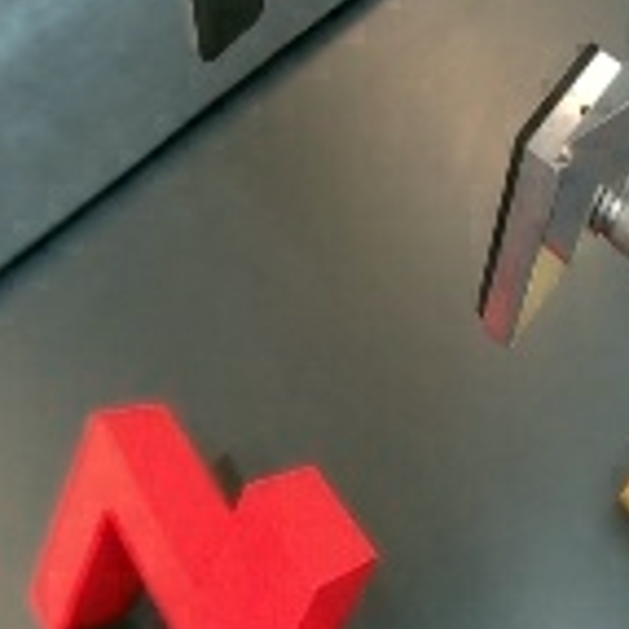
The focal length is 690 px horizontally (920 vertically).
Looking at point [252, 178] and point [530, 613], the camera sits closer to point [530, 613].
The vector from point [266, 301] to point [204, 191] has a length of 2.3 in.
Seen from the camera, point [486, 433] lies further off than point [169, 490] by about 2.3 in.
Looking through the camera, point [191, 6] is about 6.1 in away.
By my estimate, point [204, 191] is 13.5 in from the camera.
From the lens, point [266, 301] is about 12.5 in away.
Taking depth into account, point [252, 178] and point [191, 6] are 7.4 in apart.
